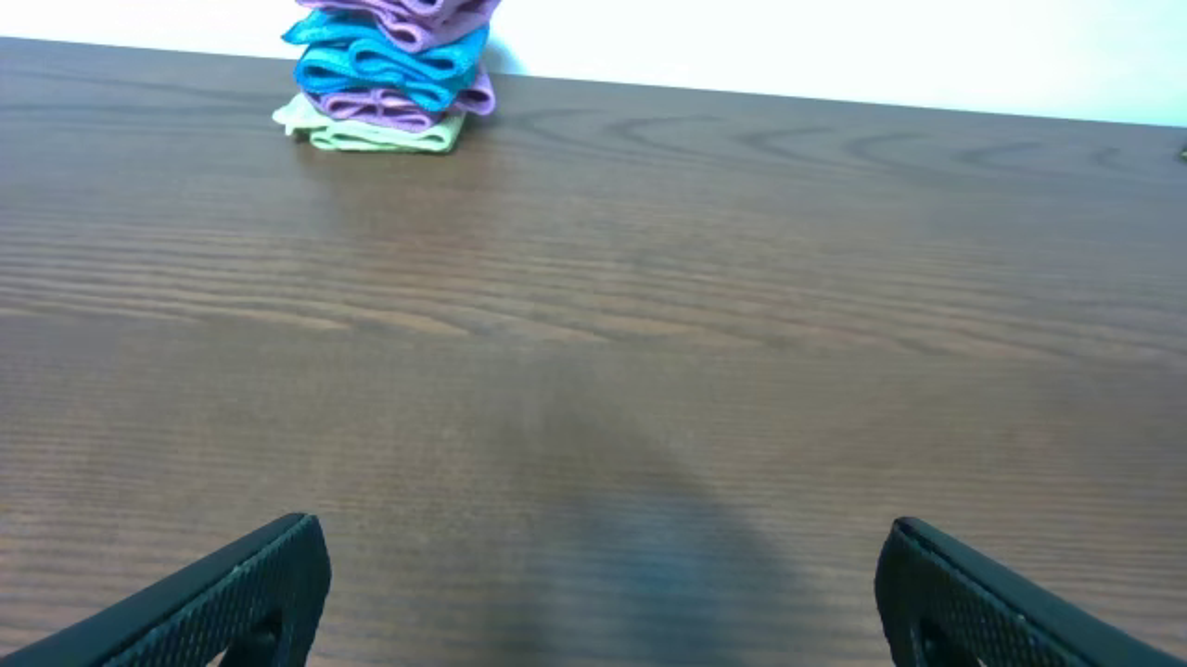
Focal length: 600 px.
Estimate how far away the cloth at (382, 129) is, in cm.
45.2
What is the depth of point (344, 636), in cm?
20.9
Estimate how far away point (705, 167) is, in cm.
47.2
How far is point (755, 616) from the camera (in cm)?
22.6
